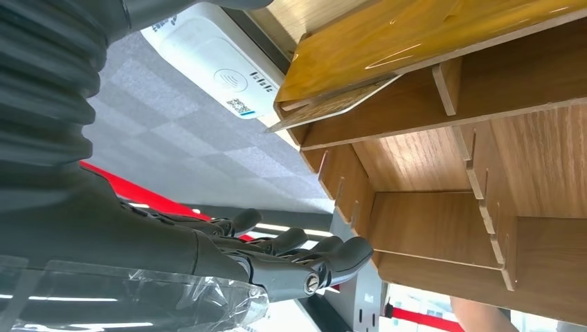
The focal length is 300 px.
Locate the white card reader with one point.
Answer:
(214, 72)

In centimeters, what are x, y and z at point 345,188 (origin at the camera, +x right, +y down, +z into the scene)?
(4.0, 1.4, 23.0)

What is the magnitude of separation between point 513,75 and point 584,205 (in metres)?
0.110

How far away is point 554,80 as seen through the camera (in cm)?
11.0

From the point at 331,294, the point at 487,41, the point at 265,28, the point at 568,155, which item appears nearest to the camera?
the point at 487,41

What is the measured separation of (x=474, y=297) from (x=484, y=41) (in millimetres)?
166

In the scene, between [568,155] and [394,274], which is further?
[394,274]

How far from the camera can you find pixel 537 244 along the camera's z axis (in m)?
0.186

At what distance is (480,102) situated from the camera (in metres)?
0.126

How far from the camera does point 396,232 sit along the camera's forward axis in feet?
0.750

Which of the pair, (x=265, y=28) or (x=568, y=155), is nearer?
(x=568, y=155)

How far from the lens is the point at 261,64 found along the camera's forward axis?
218mm

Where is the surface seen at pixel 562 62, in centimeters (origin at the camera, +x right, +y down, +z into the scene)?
(10.2, -4.1, 11.2)

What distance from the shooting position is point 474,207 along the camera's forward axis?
0.199 metres

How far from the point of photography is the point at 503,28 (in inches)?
4.02

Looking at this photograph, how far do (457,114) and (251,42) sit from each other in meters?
0.144

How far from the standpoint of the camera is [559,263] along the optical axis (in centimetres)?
17.5

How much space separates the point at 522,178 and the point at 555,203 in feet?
0.081
